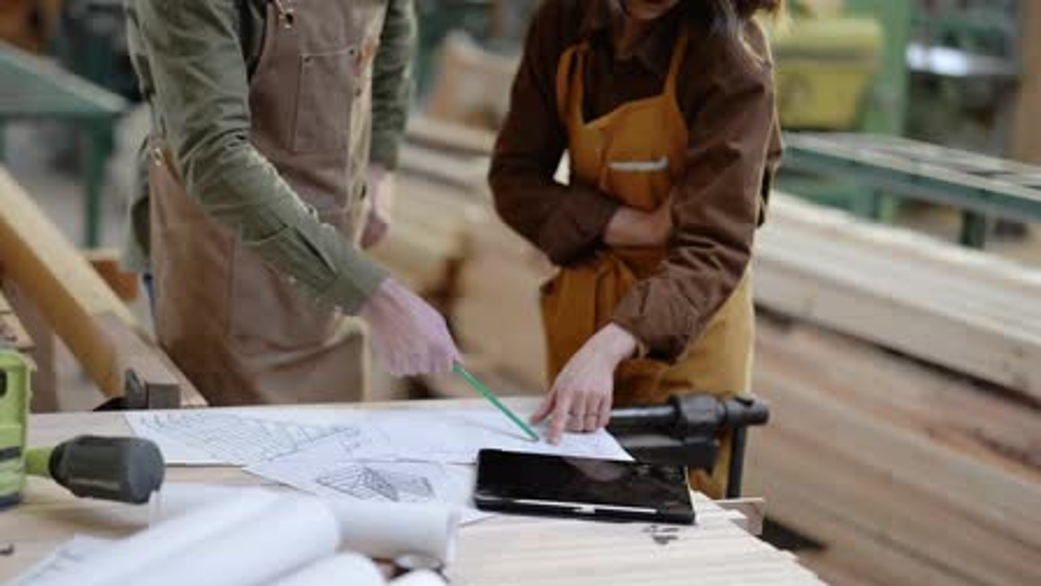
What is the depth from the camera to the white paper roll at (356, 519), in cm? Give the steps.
Edges: (154, 512), (455, 538)
Actual span across the line of sight ≈ 32.6 cm
Span in pixels = √((455 - 154)² + (538 - 512)²) = 302 px
Focal length ≈ 1630 px
Depth = focal length × actual span / span in pixels = 1630 × 32.6 / 302 = 176.0 cm
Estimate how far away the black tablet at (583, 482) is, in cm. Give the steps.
Edges: (475, 479), (691, 496)
Actual span across the line of sight ≈ 27.0 cm
Span in pixels = √((691 - 475)² + (496 - 479)²) = 217 px
Depth = focal length × actual span / span in pixels = 1630 × 27.0 / 217 = 202.8 cm
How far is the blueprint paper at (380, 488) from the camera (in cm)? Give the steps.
Edges: (246, 466), (471, 494)
Actual span across the line of sight ≈ 28.5 cm
Span in pixels = √((471 - 246)² + (494 - 466)²) = 227 px
Depth = focal length × actual span / span in pixels = 1630 × 28.5 / 227 = 204.6 cm
